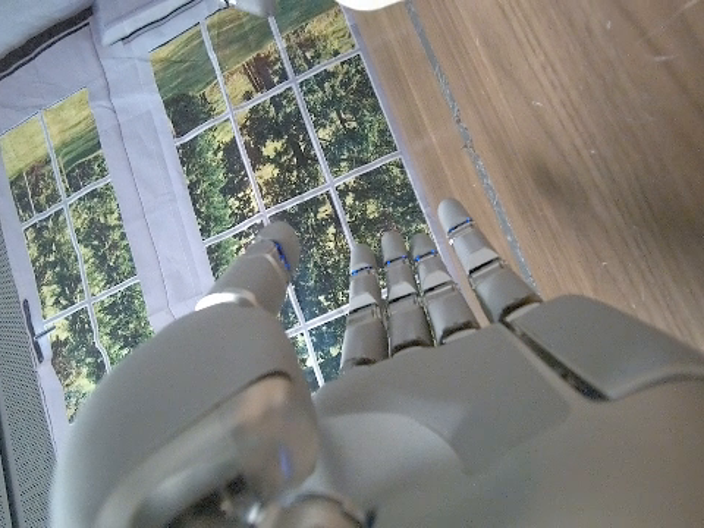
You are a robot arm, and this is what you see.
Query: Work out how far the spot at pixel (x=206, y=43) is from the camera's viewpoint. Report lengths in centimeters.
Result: It's 66.8 centimeters away.
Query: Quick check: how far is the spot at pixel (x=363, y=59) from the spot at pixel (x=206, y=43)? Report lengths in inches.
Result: 12.5 inches or so.
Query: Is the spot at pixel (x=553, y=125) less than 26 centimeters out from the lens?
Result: yep
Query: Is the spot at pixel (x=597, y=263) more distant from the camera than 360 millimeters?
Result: nope
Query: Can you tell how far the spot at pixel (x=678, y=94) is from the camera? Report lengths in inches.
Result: Maybe 3.9 inches.
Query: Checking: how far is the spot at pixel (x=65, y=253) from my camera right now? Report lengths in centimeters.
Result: I'd estimate 69.3 centimeters.
